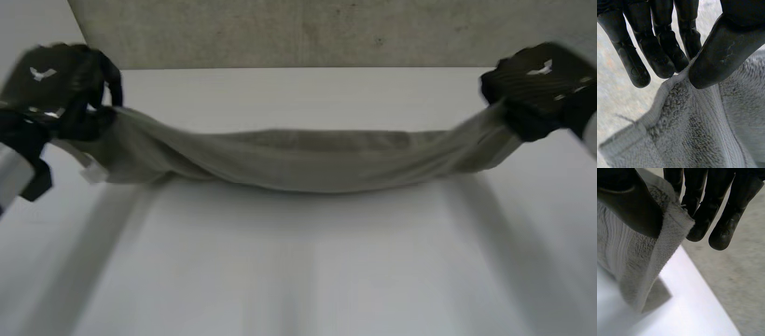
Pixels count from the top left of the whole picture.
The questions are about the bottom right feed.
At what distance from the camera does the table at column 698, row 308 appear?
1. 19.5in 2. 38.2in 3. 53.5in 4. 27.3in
1
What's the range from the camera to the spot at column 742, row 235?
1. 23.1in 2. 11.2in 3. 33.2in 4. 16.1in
1
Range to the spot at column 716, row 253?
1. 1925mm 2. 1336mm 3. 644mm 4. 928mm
3
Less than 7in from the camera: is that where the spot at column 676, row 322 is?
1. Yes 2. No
2
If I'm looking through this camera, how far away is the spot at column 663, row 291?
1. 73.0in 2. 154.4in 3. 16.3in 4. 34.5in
3
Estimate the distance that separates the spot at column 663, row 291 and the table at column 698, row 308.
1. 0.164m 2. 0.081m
1
